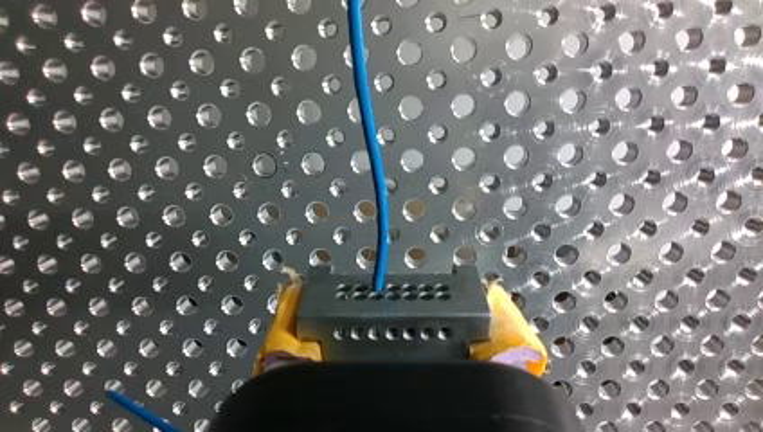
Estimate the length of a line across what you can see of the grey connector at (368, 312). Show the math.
Actual size ≈ 4.1 cm
Edges: (297, 312), (488, 312)
Apparent size = 488 - 297 = 191 px
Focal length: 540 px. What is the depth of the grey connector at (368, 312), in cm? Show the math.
Distance = focal length · actual size / apparent size = 540 · 4.1 / 191 = 11.6 cm
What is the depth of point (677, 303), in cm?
22.1
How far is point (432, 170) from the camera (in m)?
0.21
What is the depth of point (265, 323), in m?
0.24
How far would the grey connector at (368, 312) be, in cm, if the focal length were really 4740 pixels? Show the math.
Distance = focal length · actual size / apparent size = 4740 · 4.1 / 191 = 101.7 cm
